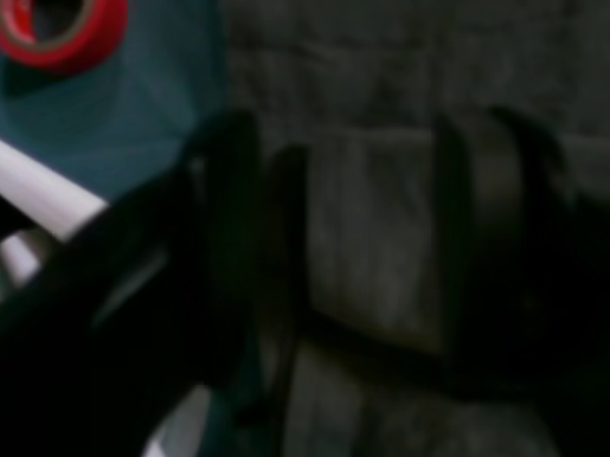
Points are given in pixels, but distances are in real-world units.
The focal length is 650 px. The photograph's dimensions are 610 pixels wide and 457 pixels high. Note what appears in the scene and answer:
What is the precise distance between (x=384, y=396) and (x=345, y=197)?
0.063 meters

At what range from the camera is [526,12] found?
0.201 meters

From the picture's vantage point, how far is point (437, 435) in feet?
0.636

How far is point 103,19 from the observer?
228mm

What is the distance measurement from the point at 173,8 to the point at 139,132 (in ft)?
0.150

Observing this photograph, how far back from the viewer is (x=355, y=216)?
194mm

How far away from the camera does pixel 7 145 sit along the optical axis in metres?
0.247

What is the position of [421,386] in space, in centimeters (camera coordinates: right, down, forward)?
(3.6, 4.9, 19.7)

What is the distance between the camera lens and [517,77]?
0.661 feet

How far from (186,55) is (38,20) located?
0.060 m

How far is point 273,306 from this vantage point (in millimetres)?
214

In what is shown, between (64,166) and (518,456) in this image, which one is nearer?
(518,456)

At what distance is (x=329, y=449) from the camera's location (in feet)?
0.682

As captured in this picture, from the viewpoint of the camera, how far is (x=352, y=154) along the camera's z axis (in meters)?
0.196

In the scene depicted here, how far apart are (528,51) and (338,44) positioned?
63 millimetres

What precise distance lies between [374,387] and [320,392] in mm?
18

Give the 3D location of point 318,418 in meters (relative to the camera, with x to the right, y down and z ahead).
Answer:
(0.005, 0.061, 0.208)

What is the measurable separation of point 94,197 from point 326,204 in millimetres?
80

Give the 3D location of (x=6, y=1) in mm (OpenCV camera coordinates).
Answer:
(-105, -81, 237)
